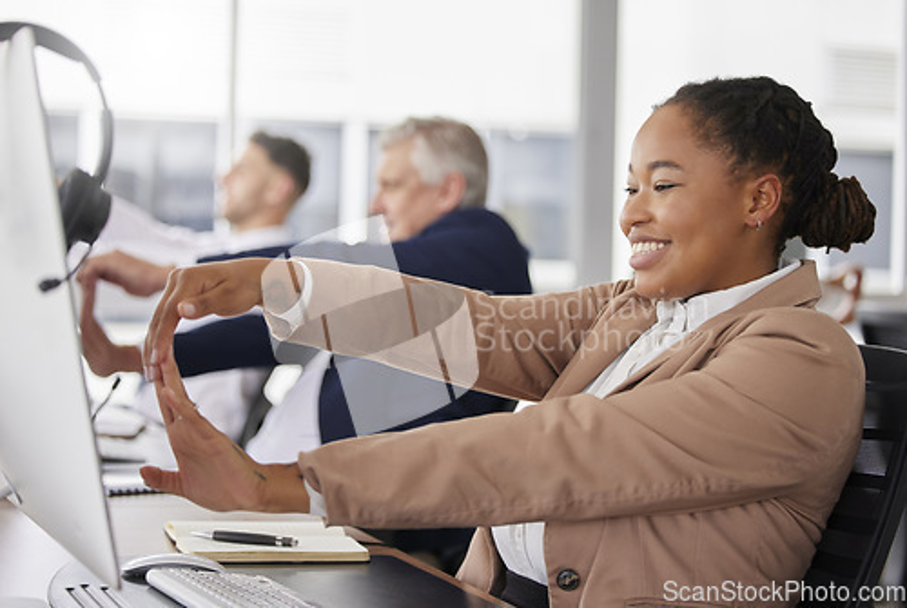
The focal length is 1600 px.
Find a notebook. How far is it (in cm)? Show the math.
Pixel: (240, 552)
Endpoints: (167, 534), (367, 550)
Span in pixels = sqrt((367 - 167)^2 + (550 - 534)^2) = 201 px
Actual span: about 21.8 cm
Distance = focal length * actual span / span in pixels = 1600 * 21.8 / 201 = 173.5 cm
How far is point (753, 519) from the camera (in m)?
1.54
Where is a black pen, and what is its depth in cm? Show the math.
Pixel: (247, 538)
Endpoints: (193, 534), (298, 541)
Span in pixels = sqrt((298 - 193)^2 + (541 - 534)^2) = 105 px
Actual span: about 11.5 cm
Distance = focal length * actual span / span in pixels = 1600 * 11.5 / 105 = 175.2 cm
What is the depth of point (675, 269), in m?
1.68
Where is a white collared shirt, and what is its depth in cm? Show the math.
Pixel: (623, 367)
Endpoints: (503, 559), (797, 262)
Span in pixels = sqrt((797 - 503)^2 + (559 - 262)^2) = 418 px
Actual span: about 44.9 cm
Distance = focal length * actual span / span in pixels = 1600 * 44.9 / 418 = 171.9 cm
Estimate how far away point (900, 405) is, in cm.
156.0
